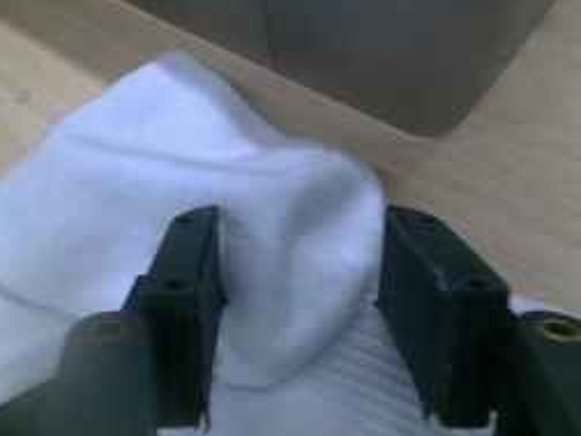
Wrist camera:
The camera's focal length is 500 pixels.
is the translucent grey bin at (370, 10) more distant from the lens than the spot at pixel (137, 26)
no

is the spot at pixel (538, 303) more distant from the lens than the spot at pixel (469, 257)
yes

is the spot at pixel (95, 224) more distant from the lens than the spot at pixel (531, 111)
no

is the spot at pixel (134, 337) more distant from the lens than the spot at pixel (307, 100)
no

Please determine how far apart the spot at pixel (137, 26) and the translucent grey bin at (370, 10) are. Reply in plain English.
The segment joining the spot at pixel (137, 26) and the translucent grey bin at (370, 10) has a length of 0.099 m.

how far apart the spot at pixel (469, 257) and the spot at pixel (531, 111)
Reply in plain English.
Straight-line distance, the spot at pixel (469, 257) to the spot at pixel (531, 111): 0.084 m.

I'd like to know the distance between the spot at pixel (307, 100) and the spot at pixel (538, 303). Reply in plain English.
Straight-line distance, the spot at pixel (307, 100) to the spot at pixel (538, 303): 0.082 m.

